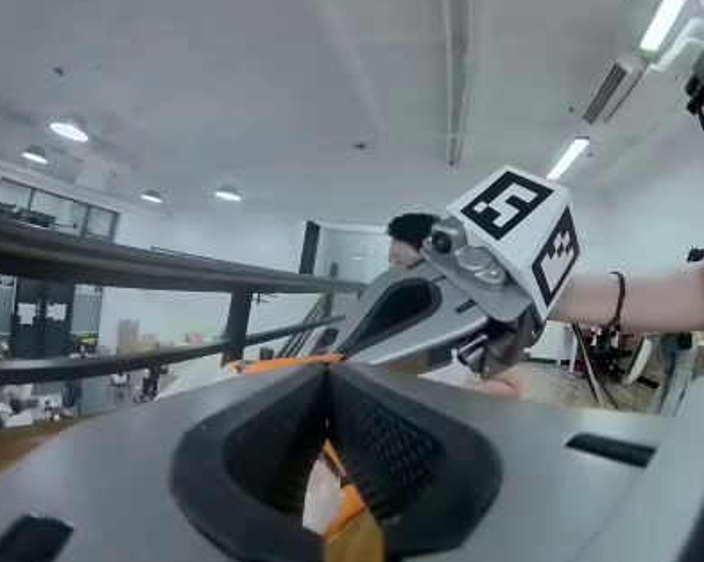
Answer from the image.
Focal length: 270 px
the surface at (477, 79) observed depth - 6.4 feet.
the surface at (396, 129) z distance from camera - 9.9 feet.
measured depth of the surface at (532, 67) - 5.5 feet.
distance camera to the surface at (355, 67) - 6.7 feet.
